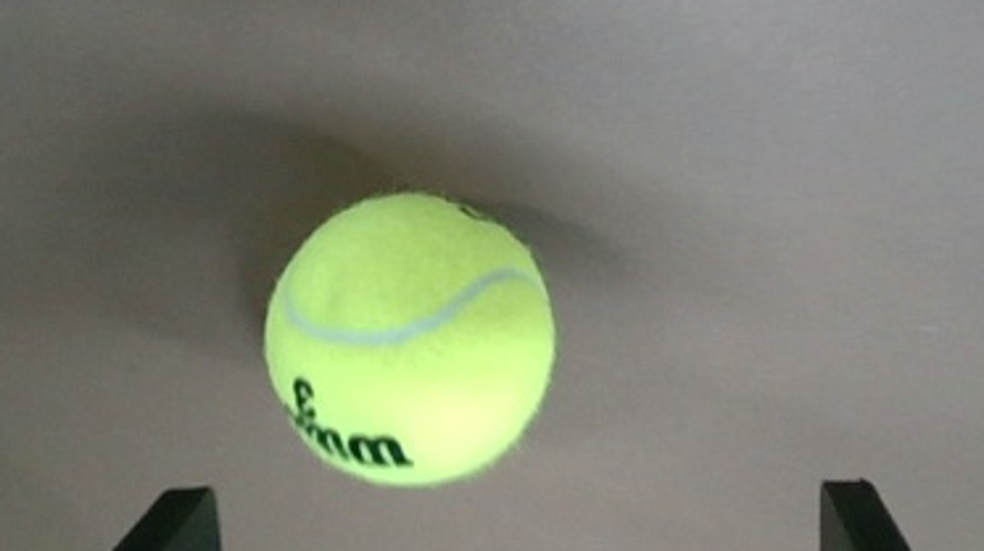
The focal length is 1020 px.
1. After rotating the image 180 degrees, would the tennis ball be shown higher than the black logo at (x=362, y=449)?
no
2. Reading the photo as a north-up map, which of the black logo or the tennis ball would you reach first when walking in from its northern edge?
the tennis ball
